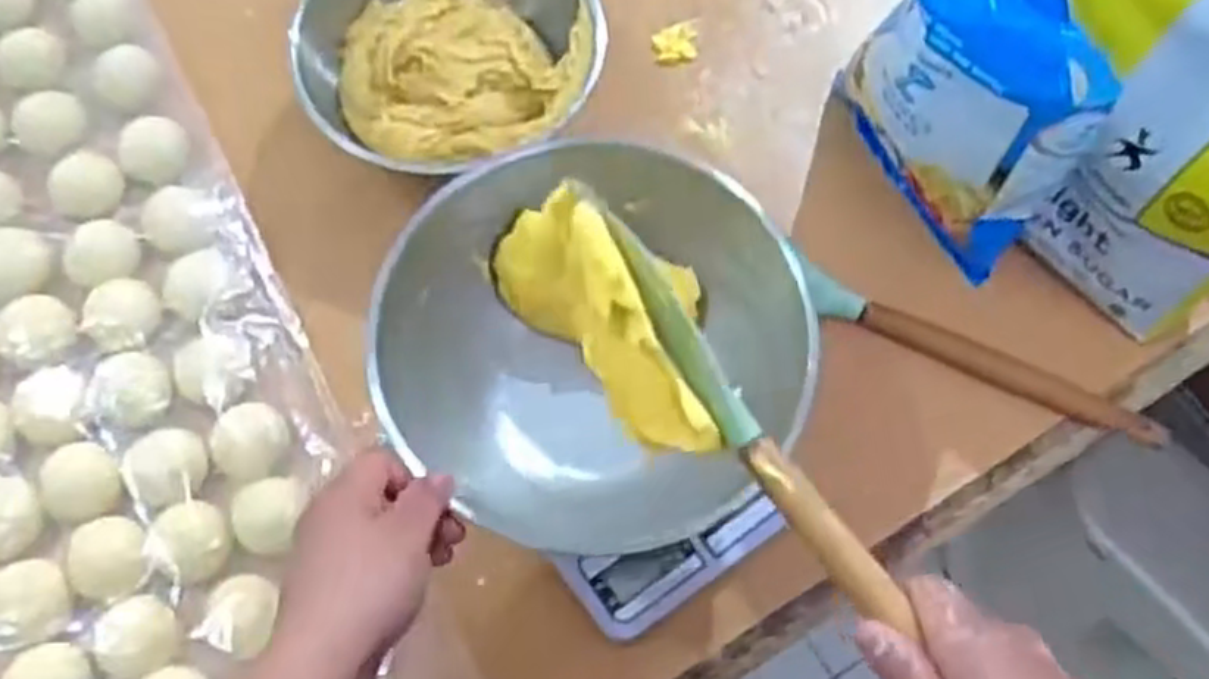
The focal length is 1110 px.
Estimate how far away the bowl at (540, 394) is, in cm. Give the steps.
Endpoints: (367, 346), (818, 346)
True size ≈ 24.6 cm
Size in the image = 818 − 367 = 451 px
Depth = focal length × true size ÷ size in the image = 1110 × 24.6 ÷ 451 = 60.5 cm
